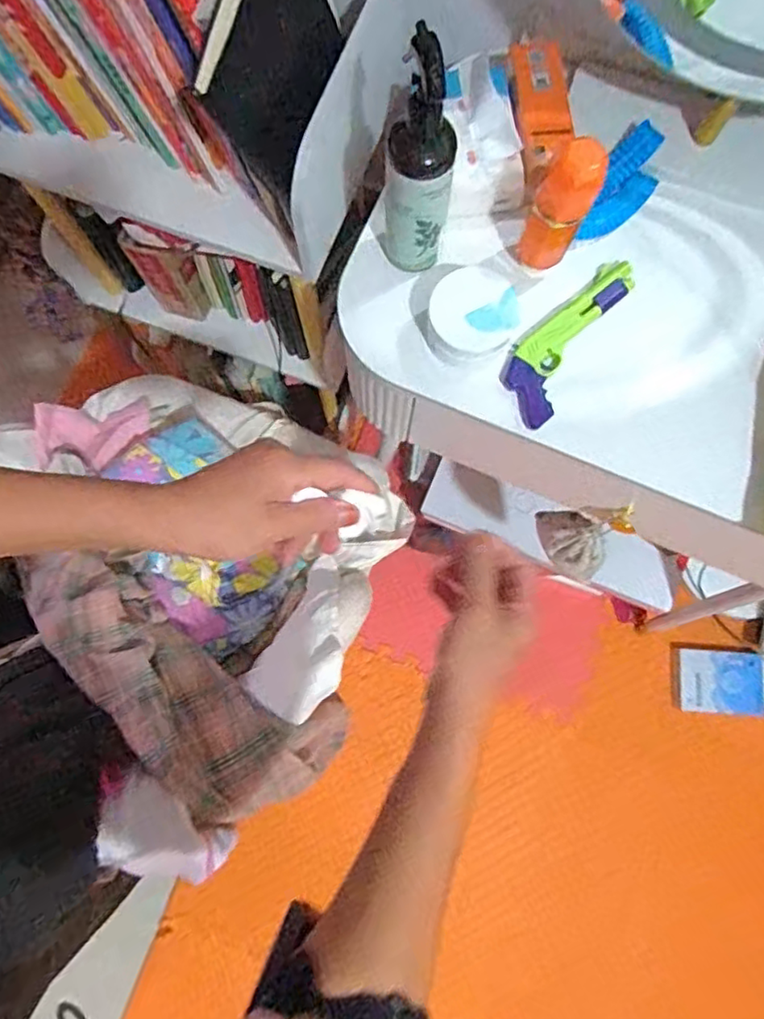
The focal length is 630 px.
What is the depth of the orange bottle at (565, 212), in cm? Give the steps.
Edges: (595, 138), (527, 269)
True size ≈ 12.4 cm
Size in pixels = √((595 − 527)² + (269 − 138)²) = 148 px
Depth = focal length × true size / size in pixels = 630 × 12.4 / 148 = 52.8 cm
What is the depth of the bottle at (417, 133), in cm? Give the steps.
Edges: (435, 34), (405, 272)
True size ≈ 19.2 cm
Size in pixels = √((435 − 405)² + (272 − 34)²) = 240 px
Depth = focal length × true size / size in pixels = 630 × 19.2 / 240 = 50.4 cm
